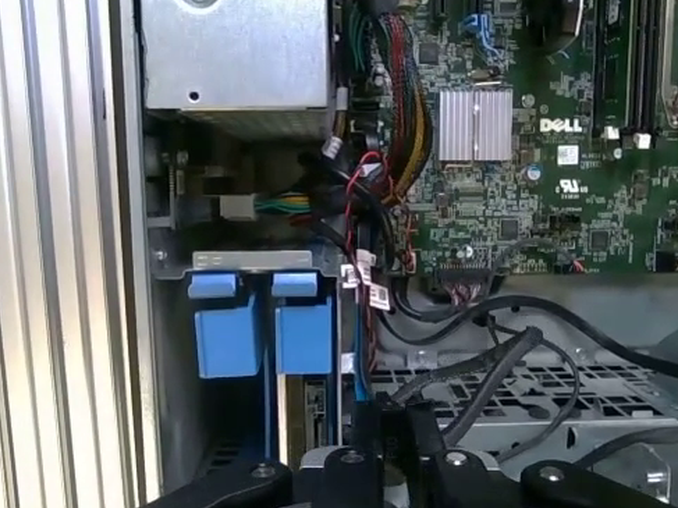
The motherboard near (528,139) sits 0.339 m from the camera.
The depth of the point at (432,59) is 0.330 m.
From where the picture was taken, the point at (656,216) is about 0.351 m away.
Comparing how far the point at (611,446) and the point at (439,362) are from the camera, the nearer is the point at (611,446).
Looking through the camera, the point at (240,301) is about 0.210 m away.
Looking at the point at (81,191) and the point at (187,252), the one further back is the point at (81,191).
The segment joining the motherboard near (528,139) and the point at (611,446) has a length of 0.182 m.
